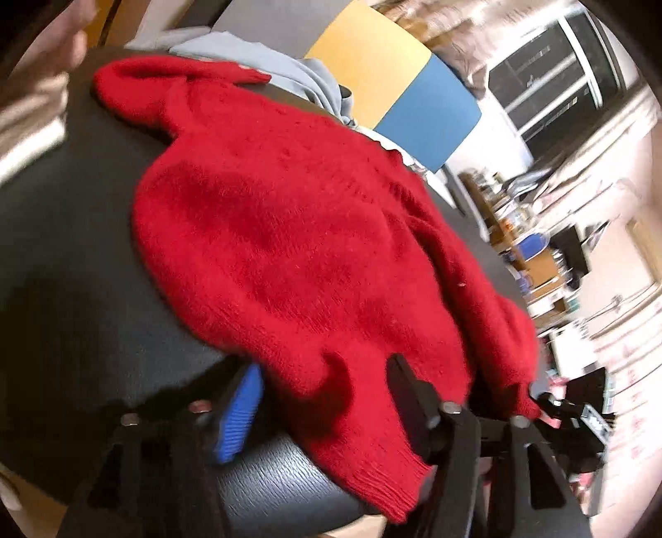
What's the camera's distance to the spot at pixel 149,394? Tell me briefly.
It's 3.3 in away.
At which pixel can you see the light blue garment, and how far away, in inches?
290,70, 20.0 in
